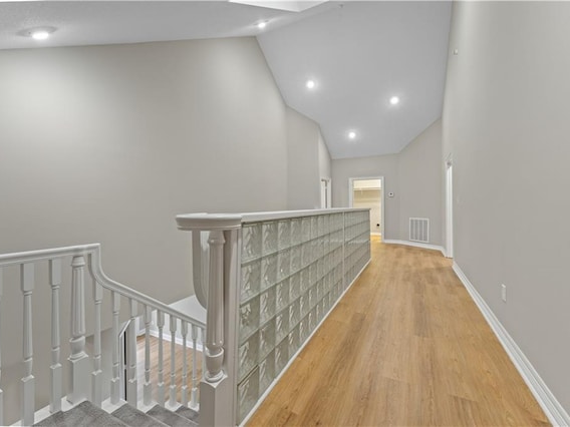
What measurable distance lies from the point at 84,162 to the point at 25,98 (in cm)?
65

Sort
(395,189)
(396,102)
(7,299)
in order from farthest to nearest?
(395,189)
(396,102)
(7,299)

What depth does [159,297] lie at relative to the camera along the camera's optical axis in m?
3.37

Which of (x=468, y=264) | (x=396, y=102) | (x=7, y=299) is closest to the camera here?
(x=7, y=299)

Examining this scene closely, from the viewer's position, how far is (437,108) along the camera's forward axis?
19.9ft

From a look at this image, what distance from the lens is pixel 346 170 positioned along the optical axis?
8122 millimetres

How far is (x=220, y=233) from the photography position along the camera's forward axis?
111 cm

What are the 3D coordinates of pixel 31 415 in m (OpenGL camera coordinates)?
(-1.17, -0.94, -1.31)

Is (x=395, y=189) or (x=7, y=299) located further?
(x=395, y=189)

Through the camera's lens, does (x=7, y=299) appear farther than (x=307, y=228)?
Yes

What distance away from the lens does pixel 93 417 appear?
1.41m

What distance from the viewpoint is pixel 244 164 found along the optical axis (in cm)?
493

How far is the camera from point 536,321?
137 cm

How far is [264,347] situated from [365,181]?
9.32 m

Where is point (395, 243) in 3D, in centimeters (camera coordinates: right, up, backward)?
(313, -83, -740)

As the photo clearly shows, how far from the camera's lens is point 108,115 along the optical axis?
2928mm

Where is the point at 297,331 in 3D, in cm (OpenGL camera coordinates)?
(9, -80, -183)

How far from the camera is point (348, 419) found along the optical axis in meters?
1.26

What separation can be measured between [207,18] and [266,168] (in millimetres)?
2845

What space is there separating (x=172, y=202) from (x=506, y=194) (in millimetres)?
3430

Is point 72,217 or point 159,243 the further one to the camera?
point 159,243

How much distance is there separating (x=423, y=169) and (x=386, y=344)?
5941 mm

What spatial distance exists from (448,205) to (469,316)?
10.6 feet
